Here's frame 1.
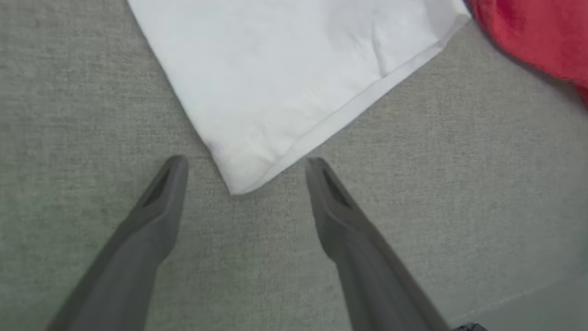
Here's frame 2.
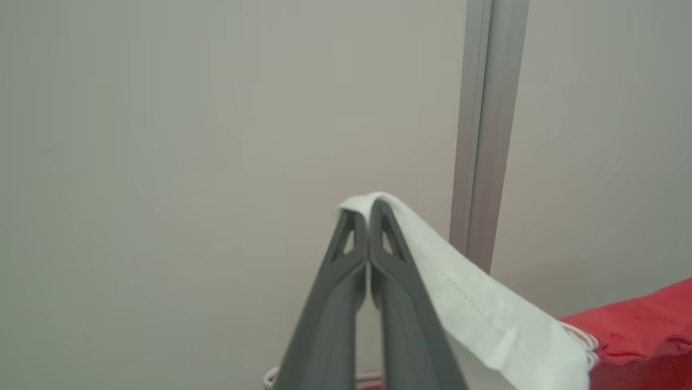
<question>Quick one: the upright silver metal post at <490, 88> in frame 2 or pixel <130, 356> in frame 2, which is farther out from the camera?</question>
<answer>Pixel <130, 356> in frame 2</answer>
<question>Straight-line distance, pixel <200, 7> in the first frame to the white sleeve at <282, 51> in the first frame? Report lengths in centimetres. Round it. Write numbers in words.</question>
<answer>Three centimetres</answer>
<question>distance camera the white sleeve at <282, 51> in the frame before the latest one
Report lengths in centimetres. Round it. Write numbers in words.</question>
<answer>Twelve centimetres</answer>
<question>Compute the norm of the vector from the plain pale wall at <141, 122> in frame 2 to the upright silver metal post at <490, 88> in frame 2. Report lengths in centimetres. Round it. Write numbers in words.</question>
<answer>Thirty-seven centimetres</answer>
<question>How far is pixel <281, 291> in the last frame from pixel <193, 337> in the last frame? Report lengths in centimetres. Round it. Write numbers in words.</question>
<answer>Twelve centimetres</answer>
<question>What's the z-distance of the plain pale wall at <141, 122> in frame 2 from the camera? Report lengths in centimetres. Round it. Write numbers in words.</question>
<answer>Thirty-four centimetres</answer>
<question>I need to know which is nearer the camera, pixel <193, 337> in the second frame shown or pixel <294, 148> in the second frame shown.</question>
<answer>Pixel <294, 148> in the second frame shown</answer>
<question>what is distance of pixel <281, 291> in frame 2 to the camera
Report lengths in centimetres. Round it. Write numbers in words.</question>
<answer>Forty-two centimetres</answer>
